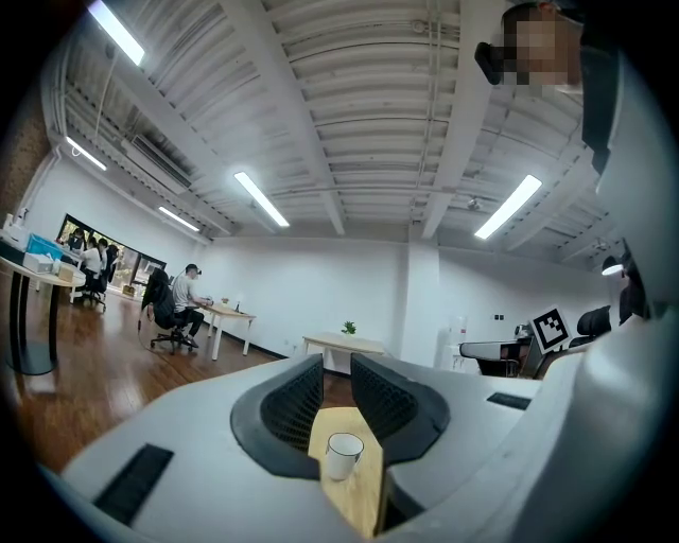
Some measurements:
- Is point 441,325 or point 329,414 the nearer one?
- point 329,414
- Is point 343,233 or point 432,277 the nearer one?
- point 432,277
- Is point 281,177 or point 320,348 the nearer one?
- point 281,177
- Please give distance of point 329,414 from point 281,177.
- 2.80 meters
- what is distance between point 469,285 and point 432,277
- 0.80 meters
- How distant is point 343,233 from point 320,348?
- 2.17 meters
